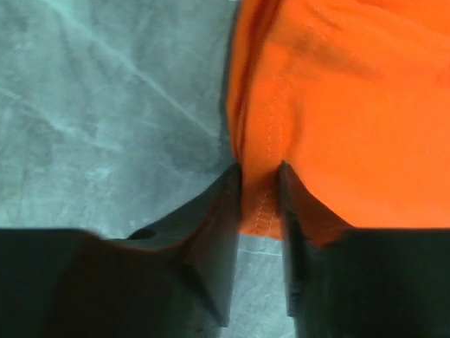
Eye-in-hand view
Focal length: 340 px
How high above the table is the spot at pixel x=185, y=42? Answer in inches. 0.0 in
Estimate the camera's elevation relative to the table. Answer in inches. 5.0 in
